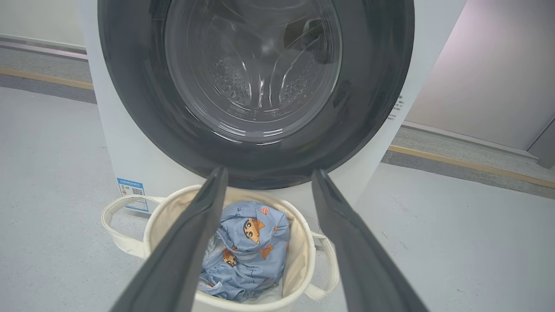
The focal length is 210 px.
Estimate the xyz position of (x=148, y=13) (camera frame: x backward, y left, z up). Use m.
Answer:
(-0.326, 0.207, 0.224)

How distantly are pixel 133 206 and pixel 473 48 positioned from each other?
5.356 feet

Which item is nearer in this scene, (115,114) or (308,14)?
(308,14)

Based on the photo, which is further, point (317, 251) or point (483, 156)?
point (483, 156)

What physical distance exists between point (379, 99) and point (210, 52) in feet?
1.004

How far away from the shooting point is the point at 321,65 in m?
0.360

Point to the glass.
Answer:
[256,73]

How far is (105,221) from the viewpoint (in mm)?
396

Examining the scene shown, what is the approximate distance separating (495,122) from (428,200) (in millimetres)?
763

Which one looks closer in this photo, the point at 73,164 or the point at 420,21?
the point at 420,21

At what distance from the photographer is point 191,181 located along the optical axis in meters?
0.513

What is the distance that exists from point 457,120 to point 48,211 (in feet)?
6.243

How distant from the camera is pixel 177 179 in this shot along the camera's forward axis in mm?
512

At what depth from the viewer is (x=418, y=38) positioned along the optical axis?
0.320 m

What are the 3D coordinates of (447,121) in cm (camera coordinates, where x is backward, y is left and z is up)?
(-127.0, -102.9, 19.6)

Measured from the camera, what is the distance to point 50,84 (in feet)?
3.515

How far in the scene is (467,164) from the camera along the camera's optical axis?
1133 mm

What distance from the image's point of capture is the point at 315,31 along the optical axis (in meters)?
0.331
